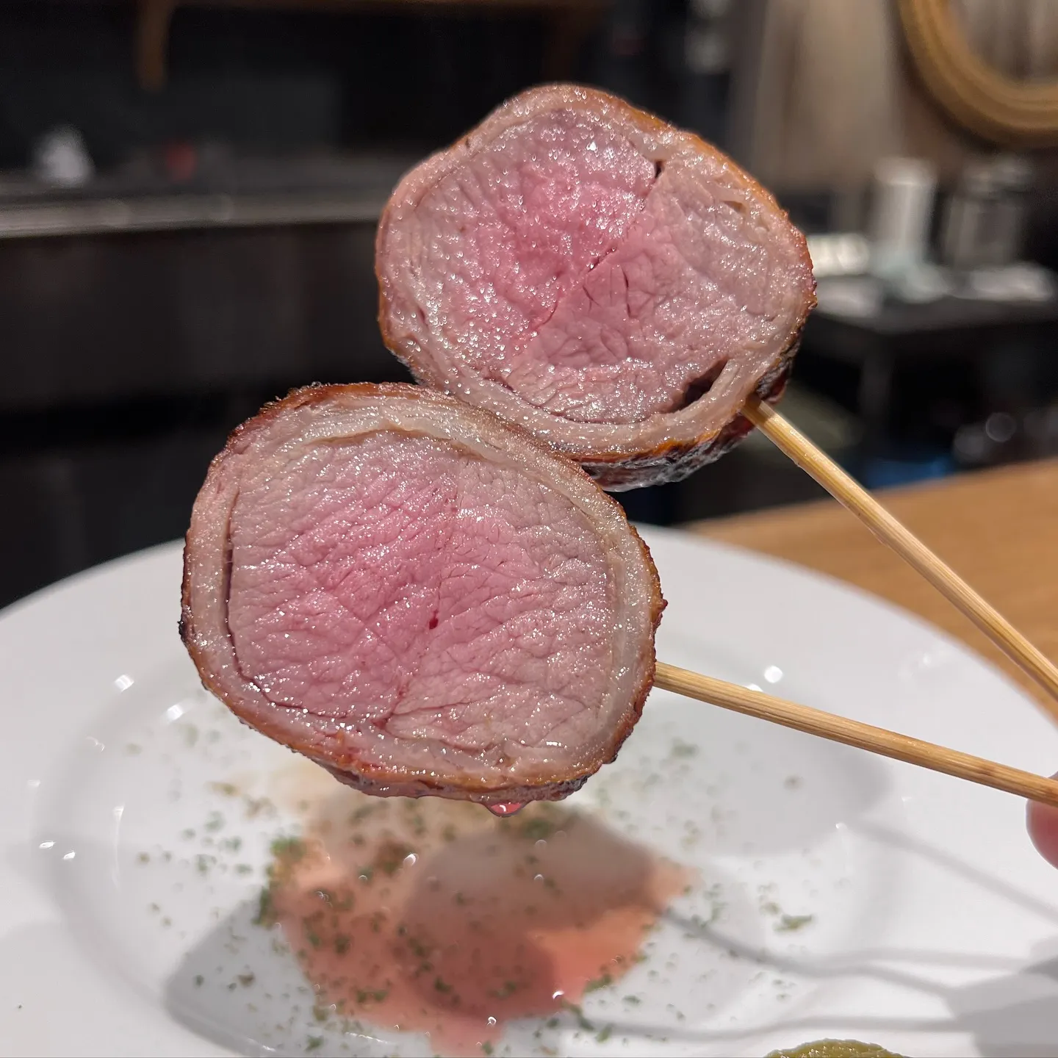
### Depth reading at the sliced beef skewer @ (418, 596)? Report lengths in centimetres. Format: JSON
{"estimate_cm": 17.7}

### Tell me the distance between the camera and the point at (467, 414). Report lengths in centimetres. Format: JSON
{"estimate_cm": 17.4}

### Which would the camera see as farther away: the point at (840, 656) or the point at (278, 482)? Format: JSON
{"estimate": "point at (840, 656)"}

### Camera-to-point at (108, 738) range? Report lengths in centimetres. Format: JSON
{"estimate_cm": 23.1}

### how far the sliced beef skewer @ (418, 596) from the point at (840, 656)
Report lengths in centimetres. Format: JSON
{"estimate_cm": 10.1}

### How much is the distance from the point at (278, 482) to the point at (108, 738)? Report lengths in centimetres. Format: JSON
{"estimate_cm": 7.9}

